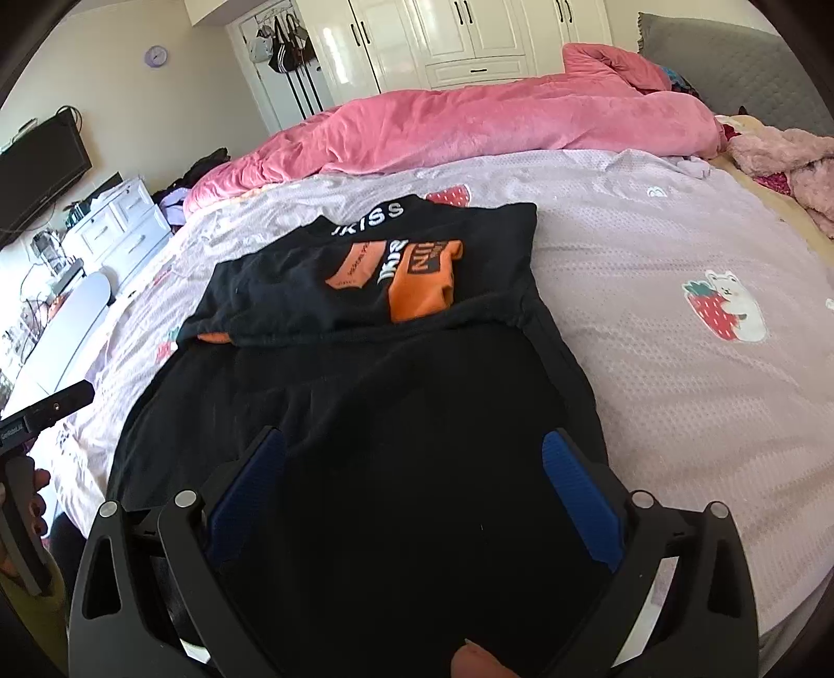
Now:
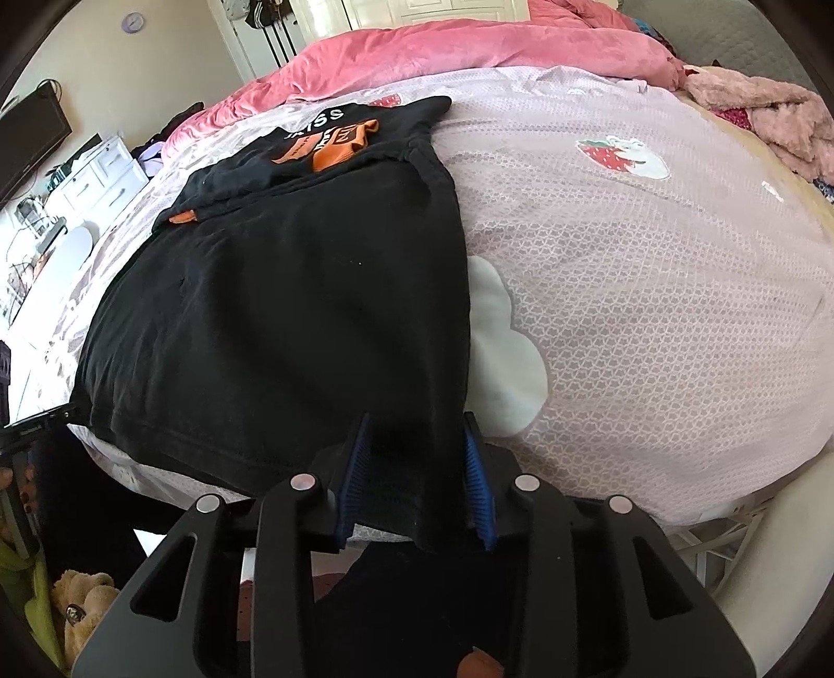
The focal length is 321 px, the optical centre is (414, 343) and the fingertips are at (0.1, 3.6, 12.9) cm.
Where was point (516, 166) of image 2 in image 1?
[646, 351]
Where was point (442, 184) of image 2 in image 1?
[579, 397]
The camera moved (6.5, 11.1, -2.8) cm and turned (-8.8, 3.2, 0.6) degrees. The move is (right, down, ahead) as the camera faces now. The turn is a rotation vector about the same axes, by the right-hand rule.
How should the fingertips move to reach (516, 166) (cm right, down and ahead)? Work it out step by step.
Same point in image 1: (646, 351)
Lens distortion: too large to triangulate
Depth by eye ≈ 20.7 cm
Right of the camera ≈ 7.8 cm
Down from the camera ≈ -13.4 cm
Offset = (right, down, depth) - fingertips = (7.8, -13.4, 20.7) - (0.1, 3.6, 12.9) = (7.7, -17.0, 7.8) cm
Is that point where the fingertips would close? no
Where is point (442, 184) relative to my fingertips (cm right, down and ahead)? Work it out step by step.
Same point in image 1: (579, 397)
Lens distortion: too large to triangulate
Depth by eye ≈ 19.5 cm
Right of the camera ≈ 1.9 cm
Down from the camera ≈ -10.5 cm
Offset = (right, down, depth) - fingertips = (1.9, -10.5, 19.5) - (0.1, 3.6, 12.9) = (1.8, -14.1, 6.6) cm
Is that point where the fingertips would close? no
